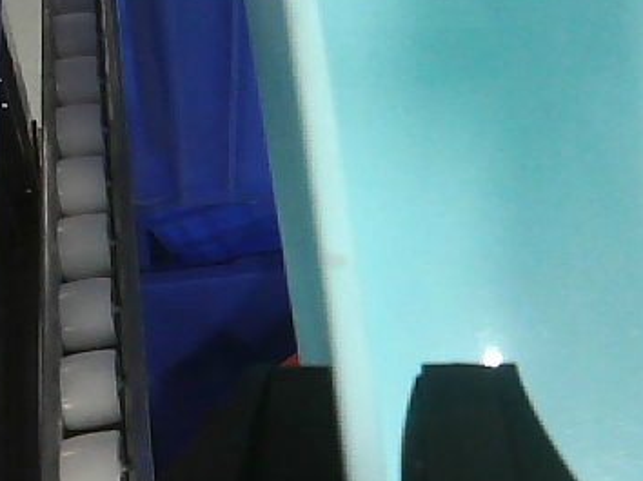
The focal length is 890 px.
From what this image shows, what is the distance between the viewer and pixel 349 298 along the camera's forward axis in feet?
0.348

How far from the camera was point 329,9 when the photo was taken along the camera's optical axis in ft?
0.720

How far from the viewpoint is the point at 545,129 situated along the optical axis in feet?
0.696

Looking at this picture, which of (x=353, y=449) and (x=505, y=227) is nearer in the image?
(x=353, y=449)

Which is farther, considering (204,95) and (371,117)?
(204,95)

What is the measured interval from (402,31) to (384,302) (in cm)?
6.6

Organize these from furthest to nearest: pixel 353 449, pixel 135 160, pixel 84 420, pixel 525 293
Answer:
pixel 135 160
pixel 84 420
pixel 525 293
pixel 353 449

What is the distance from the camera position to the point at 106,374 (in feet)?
1.286

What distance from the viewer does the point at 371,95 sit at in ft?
0.705

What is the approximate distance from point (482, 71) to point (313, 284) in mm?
108

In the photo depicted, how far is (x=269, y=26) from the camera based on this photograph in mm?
150

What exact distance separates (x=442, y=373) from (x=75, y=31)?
1.459 ft

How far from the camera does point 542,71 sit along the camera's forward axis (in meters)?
0.214

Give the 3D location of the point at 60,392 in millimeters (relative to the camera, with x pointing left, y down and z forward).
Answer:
(109, 63, 389)

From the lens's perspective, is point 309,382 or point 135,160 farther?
point 135,160

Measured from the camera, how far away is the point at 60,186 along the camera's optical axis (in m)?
0.444

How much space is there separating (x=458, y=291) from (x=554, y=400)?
0.103 ft

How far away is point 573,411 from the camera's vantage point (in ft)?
0.654

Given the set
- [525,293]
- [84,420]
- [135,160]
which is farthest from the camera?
[135,160]

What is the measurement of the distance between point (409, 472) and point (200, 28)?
34.4 cm

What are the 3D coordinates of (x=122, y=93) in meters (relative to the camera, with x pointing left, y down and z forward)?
(0.106, -0.079, 0.481)

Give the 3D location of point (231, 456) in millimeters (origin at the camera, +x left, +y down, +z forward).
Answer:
(9, 21, 89)

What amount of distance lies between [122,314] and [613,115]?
26.3 cm
